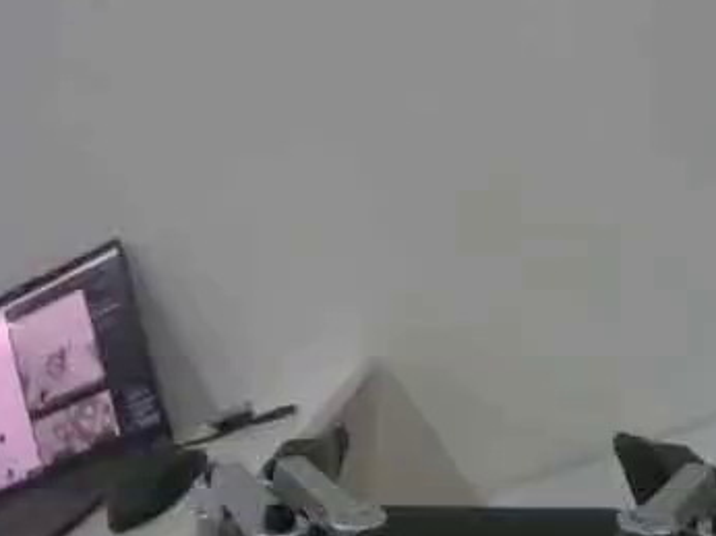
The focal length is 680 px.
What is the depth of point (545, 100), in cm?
69.3
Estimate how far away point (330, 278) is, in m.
0.804
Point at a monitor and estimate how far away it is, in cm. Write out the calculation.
Position in the image: (38, 377)
Endpoints: (6, 294), (68, 463)
Apparent size = √((68 − 6)² + (463 − 294)²) = 180 px
Real size ≈ 23.9 cm
Distance = focal length × real size ÷ apparent size = 680 × 23.9 ÷ 180 = 90.3 cm
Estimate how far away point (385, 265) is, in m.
0.783
